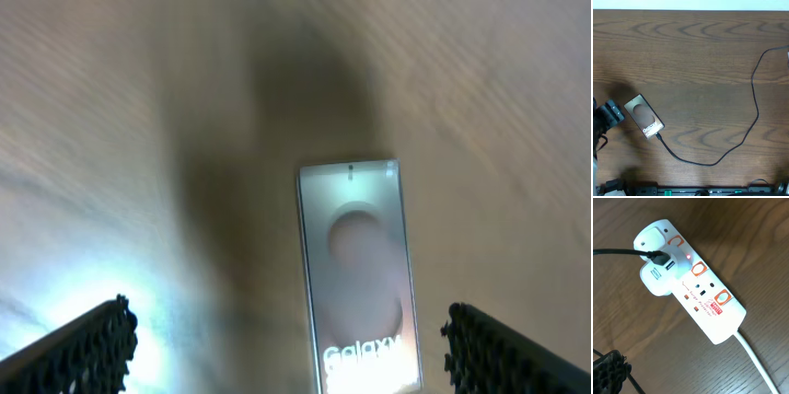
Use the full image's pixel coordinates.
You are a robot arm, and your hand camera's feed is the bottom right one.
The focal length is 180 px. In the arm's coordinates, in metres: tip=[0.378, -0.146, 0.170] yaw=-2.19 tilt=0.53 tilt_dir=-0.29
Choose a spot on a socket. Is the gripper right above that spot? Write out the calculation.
Socket: at (696, 291)
Spot straight below the gripper: (726, 327)
Error right in the image ≈ -0.044 m
Error up in the image ≈ 0.051 m
Image right, in the arm's axes = (cos(yaw), sin(yaw)) = (cos(-2.19), sin(-2.19)) = (-0.580, -0.814)
Image up, in the arm's axes = (-sin(yaw), cos(yaw)) = (0.814, -0.580)
Move = error right × image right + error up × image up = -0.044 × (-0.580, -0.814) + 0.051 × (0.814, -0.580) = (0.067, 0.006) m
Target = tip + move = (0.378, -0.146) + (0.067, 0.006) = (0.445, -0.140) m
Length of the move = √(0.067² + 0.006²) = 0.067 m
Lined up (within 0.02 m)? 0.067 ≥ 0.02, so no
